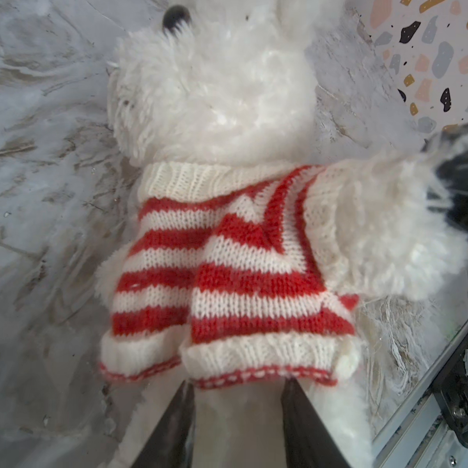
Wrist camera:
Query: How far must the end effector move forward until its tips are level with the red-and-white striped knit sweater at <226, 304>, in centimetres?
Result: About 1 centimetre, forward only.
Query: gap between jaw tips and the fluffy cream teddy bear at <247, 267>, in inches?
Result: 2 inches, roughly.
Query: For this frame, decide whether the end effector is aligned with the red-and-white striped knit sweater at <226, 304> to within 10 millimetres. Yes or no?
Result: No.
